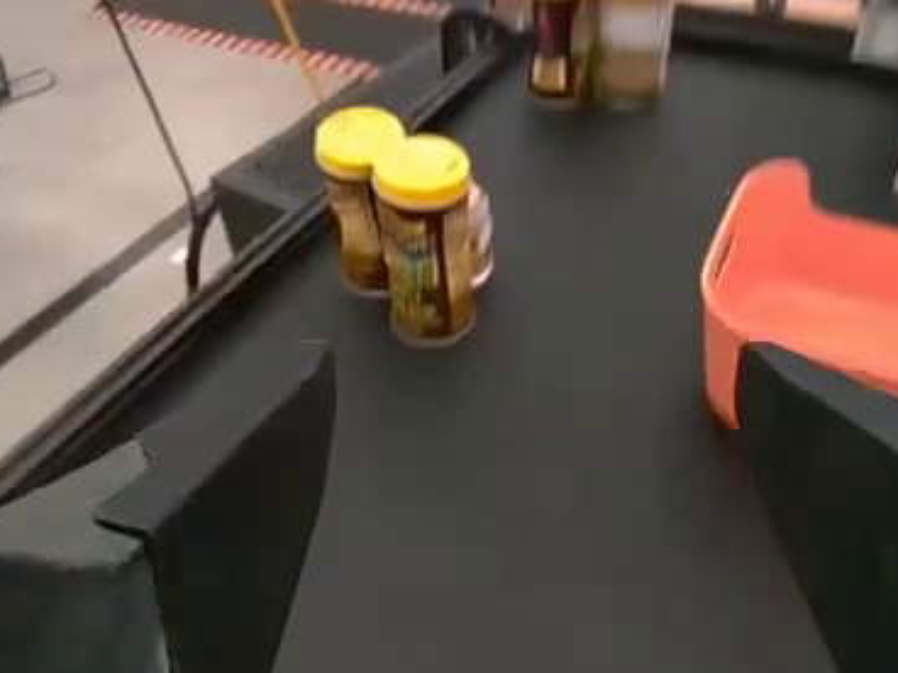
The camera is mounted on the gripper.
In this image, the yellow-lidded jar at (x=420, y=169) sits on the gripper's left.
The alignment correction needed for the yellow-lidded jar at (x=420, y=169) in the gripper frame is 3.2cm to the left and 4.1cm down.
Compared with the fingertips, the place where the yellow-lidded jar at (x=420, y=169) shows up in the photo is higher.
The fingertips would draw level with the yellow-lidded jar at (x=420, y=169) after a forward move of 29.2cm.
